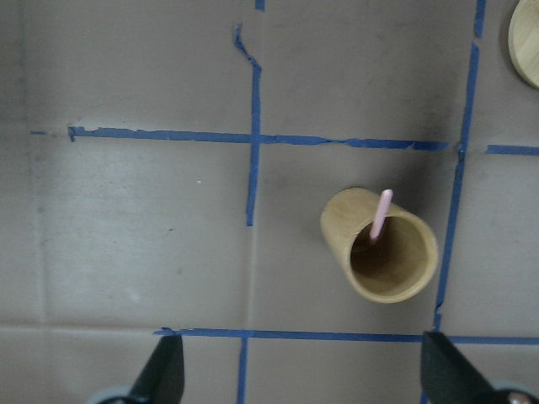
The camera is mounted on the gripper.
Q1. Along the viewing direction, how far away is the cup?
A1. About 39.8 centimetres

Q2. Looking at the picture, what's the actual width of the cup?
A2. About 7.8 centimetres

